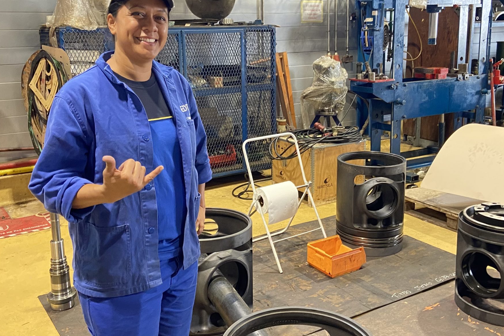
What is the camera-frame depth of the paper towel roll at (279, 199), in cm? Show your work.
Opposite edges: (262, 207), (298, 195)
Real size parallel to the image plane ≈ 25.6 cm
Apparent size = √((298 − 262)² + (207 − 195)²) = 38 px
Focal length ≈ 510 px
Distance = focal length × real size / apparent size = 510 × 25.6 / 38 = 343.6 cm
